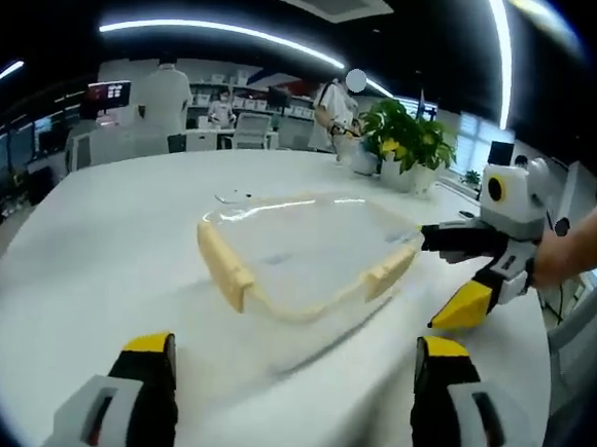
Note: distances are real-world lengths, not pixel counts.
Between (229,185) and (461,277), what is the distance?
1.516 ft

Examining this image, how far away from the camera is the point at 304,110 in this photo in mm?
5024

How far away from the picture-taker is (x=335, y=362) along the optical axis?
12.9cm

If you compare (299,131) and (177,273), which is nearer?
(177,273)

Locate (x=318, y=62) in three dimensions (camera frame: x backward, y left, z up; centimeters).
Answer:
(-442.3, -51.4, 415.5)

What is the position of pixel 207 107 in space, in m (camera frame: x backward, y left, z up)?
(-4.198, 2.083, 2.723)

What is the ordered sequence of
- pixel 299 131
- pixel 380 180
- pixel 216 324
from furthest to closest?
pixel 299 131 → pixel 380 180 → pixel 216 324

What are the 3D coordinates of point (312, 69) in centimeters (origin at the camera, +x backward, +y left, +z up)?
(-485.1, -38.2, 424.2)

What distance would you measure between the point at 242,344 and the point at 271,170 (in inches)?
21.67

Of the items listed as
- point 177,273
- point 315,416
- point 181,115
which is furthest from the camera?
point 181,115

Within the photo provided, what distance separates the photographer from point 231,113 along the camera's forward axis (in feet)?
12.150

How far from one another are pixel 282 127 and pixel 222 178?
300.4 centimetres

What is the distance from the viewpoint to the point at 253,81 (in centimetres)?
465.2

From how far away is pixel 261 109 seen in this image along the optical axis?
502.4cm

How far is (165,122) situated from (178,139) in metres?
0.242

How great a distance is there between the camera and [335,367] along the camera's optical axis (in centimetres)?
12.5

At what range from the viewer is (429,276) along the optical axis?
0.802ft

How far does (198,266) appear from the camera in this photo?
0.198 meters

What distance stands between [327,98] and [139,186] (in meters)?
1.416

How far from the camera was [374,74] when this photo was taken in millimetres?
4287

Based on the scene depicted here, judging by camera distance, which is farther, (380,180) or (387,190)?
(380,180)

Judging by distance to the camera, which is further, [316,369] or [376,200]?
[376,200]

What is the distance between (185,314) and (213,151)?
82.1 centimetres
